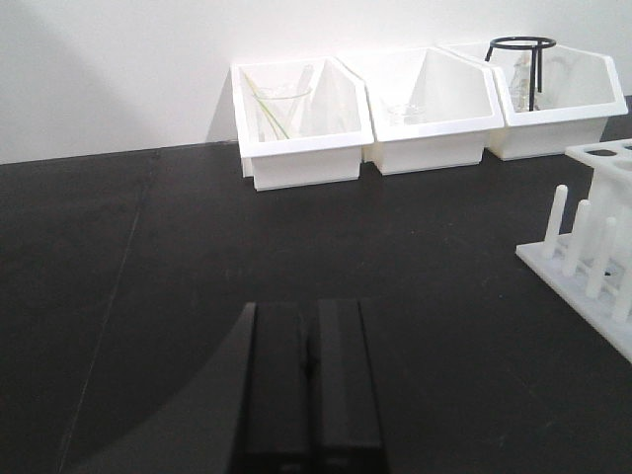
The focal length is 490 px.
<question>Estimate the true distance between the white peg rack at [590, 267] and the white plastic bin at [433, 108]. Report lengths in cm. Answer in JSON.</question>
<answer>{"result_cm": 41.1}</answer>
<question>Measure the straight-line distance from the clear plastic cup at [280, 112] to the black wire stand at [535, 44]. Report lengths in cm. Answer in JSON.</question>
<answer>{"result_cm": 37.4}</answer>
